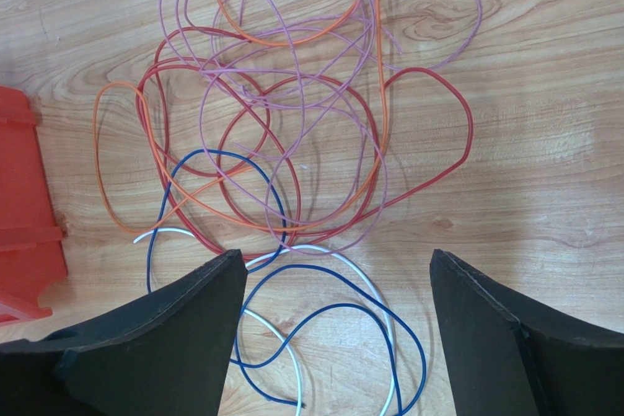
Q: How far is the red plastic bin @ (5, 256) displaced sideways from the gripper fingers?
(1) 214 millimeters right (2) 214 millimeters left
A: 2
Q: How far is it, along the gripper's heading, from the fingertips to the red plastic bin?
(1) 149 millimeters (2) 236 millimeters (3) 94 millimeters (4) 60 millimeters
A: 4
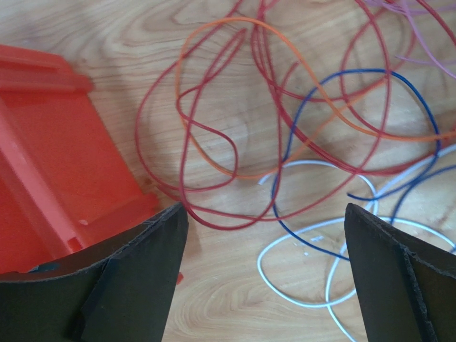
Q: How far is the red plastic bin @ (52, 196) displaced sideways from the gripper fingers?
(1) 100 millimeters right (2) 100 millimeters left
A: 2
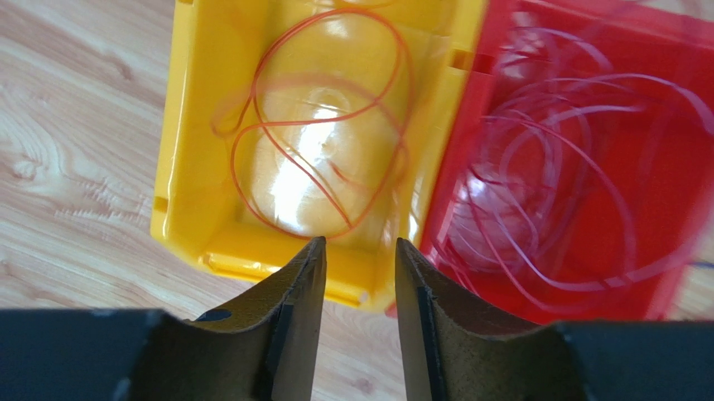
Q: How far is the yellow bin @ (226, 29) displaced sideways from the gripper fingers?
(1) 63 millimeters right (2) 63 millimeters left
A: 2
